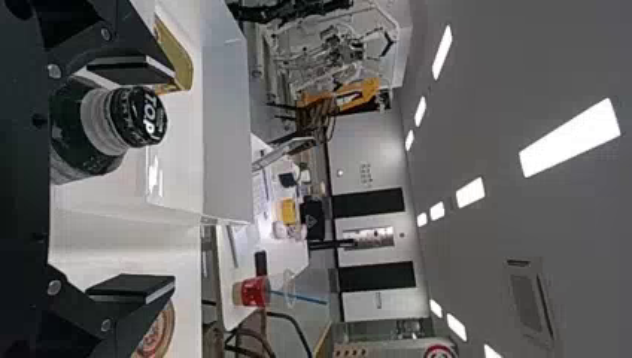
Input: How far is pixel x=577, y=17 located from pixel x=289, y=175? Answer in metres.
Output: 2.54
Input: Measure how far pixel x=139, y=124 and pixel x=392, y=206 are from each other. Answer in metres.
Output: 8.72
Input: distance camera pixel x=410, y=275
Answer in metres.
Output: 8.48
